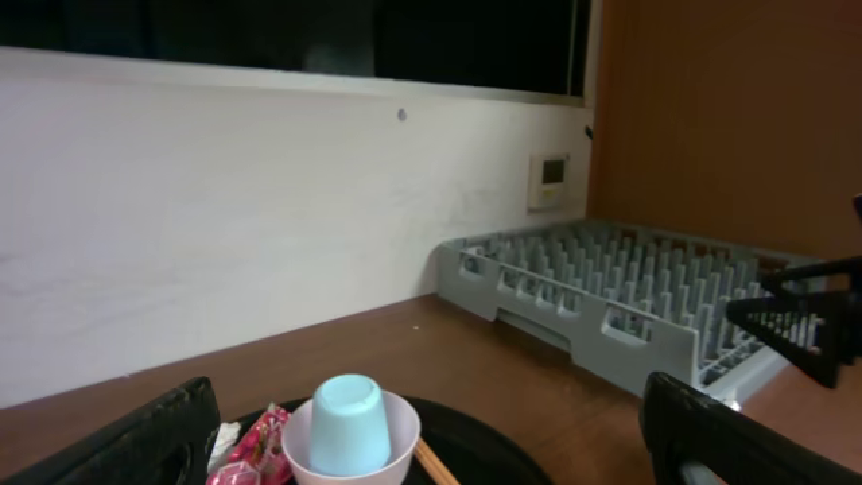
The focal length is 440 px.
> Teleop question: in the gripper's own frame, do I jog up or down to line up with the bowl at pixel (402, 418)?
down
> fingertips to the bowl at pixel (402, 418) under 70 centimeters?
yep
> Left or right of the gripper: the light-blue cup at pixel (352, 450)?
left
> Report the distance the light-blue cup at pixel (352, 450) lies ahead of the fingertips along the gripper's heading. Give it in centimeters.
roughly 17.2 centimeters
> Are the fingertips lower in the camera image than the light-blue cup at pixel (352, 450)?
nope
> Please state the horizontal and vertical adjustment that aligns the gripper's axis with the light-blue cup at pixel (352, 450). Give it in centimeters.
6.4 centimeters to the left, 23.3 centimeters down
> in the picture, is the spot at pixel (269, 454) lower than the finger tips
yep
